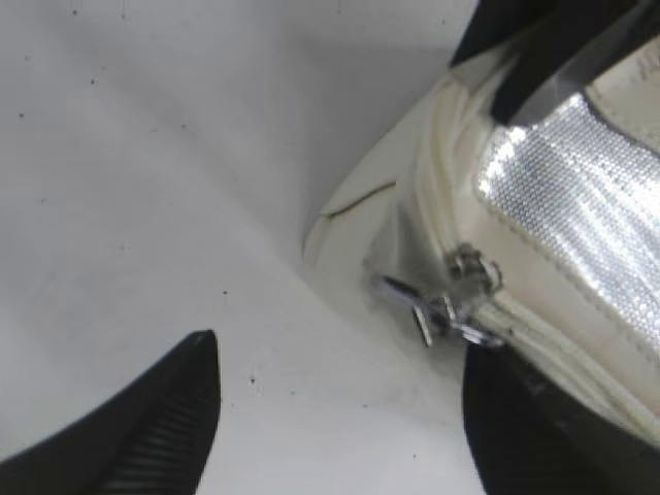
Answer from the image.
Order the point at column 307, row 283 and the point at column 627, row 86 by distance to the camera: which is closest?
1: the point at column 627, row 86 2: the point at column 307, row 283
1

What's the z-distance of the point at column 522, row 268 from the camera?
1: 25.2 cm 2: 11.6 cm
2

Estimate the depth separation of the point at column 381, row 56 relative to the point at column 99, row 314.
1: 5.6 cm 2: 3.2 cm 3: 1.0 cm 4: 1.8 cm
1

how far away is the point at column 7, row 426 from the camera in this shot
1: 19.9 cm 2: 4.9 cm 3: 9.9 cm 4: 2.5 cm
1

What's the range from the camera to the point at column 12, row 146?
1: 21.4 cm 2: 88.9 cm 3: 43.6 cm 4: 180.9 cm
1

